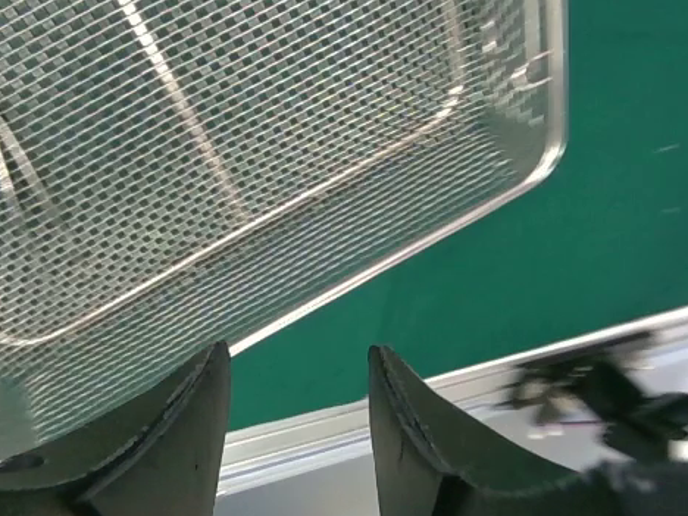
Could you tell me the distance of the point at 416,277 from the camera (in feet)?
1.437

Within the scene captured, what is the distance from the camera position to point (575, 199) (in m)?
0.466

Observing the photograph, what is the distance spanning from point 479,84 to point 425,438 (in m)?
0.296

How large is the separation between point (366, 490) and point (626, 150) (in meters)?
0.410

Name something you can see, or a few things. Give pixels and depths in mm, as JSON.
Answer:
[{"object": "tray", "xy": [557, 77], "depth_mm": 293}]

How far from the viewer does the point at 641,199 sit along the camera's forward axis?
506 millimetres

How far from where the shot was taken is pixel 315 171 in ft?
1.121

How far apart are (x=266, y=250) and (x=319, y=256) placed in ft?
0.110

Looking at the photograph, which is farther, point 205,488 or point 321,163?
point 321,163

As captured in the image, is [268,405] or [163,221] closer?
[163,221]

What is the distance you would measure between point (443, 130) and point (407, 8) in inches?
3.13

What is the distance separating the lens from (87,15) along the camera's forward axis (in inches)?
9.71

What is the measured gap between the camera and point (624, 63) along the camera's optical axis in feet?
1.324

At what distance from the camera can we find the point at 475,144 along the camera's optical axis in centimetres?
35.7

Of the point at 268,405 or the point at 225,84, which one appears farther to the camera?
the point at 268,405

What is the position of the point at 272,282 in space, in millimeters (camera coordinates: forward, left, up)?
(326, 40, -14)

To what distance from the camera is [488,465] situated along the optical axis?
2.86 inches

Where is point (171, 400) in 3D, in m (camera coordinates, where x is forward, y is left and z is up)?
(0.099, 0.030, -0.025)
